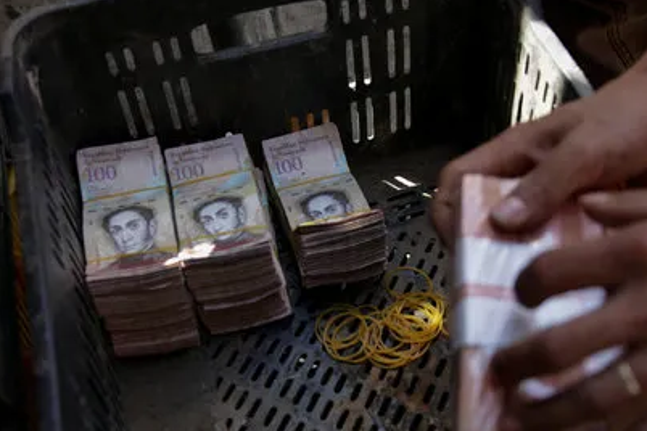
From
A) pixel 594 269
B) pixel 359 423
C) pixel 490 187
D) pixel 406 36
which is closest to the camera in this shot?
pixel 594 269

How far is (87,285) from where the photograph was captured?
800 mm

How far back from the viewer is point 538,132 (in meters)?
0.61

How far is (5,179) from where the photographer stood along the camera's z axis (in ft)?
2.66

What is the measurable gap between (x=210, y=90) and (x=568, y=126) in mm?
473

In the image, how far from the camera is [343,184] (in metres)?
0.94

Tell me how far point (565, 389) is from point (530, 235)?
5.2 inches

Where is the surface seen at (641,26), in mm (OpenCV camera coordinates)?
(389, -231, 1000)

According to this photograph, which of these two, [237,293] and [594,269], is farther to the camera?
[237,293]

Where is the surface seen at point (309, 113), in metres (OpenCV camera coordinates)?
(-0.02, -0.13, 0.99)

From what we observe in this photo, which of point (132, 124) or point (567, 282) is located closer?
point (567, 282)

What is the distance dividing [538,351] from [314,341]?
0.47 meters

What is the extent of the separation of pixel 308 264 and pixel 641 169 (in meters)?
0.40

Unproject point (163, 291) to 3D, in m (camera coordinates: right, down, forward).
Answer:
(-0.17, 0.08, 0.82)

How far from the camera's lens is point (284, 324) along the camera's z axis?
0.92 m

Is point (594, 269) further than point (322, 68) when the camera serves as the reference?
No

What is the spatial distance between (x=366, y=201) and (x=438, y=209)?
0.30 metres

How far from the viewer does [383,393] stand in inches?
33.8

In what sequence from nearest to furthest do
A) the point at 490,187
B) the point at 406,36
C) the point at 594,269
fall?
the point at 594,269 → the point at 490,187 → the point at 406,36

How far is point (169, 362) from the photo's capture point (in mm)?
880

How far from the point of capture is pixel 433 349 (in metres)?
0.89

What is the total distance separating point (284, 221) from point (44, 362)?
436 mm

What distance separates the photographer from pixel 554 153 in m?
0.57
